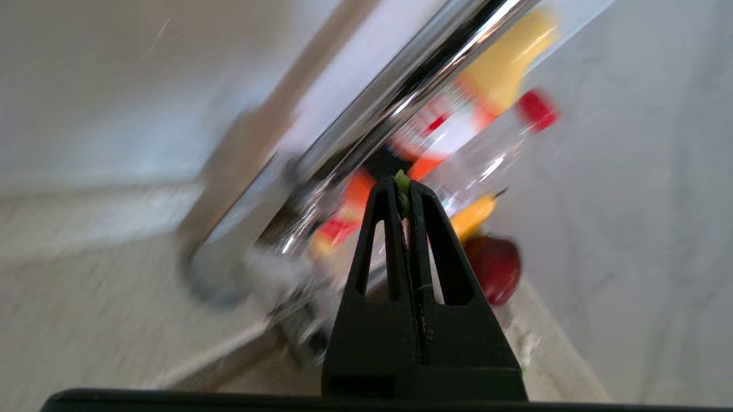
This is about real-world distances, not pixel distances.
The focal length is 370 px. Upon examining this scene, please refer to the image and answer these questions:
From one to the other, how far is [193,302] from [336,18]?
0.642ft

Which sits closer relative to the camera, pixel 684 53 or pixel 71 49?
pixel 71 49

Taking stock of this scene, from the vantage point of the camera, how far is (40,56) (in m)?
0.13

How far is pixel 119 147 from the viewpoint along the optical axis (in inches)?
7.16

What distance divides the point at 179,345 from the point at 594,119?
47.8 centimetres

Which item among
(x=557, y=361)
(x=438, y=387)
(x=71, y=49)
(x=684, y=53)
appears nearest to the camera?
(x=438, y=387)

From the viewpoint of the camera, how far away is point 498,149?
12.09 inches

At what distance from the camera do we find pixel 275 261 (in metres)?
0.21

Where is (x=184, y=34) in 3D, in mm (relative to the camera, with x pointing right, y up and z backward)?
(-80, 76, -160)

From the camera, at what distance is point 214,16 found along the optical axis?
6.33 inches

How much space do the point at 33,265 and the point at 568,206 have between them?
0.51 meters

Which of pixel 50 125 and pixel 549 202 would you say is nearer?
pixel 50 125

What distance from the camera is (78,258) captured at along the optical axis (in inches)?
8.15

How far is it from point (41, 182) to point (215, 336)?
0.13m

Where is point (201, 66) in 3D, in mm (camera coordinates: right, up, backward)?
(-80, 68, -177)

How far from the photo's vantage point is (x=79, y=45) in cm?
13.8

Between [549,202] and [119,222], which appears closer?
[119,222]

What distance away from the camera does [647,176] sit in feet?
1.38

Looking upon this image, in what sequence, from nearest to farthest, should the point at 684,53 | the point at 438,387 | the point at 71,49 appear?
the point at 438,387 → the point at 71,49 → the point at 684,53

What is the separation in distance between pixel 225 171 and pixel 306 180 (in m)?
0.09

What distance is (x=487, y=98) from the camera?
225 millimetres

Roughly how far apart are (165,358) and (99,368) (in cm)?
3.1

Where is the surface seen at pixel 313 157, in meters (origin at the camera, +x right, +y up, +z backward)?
(-0.028, 0.025, -0.187)
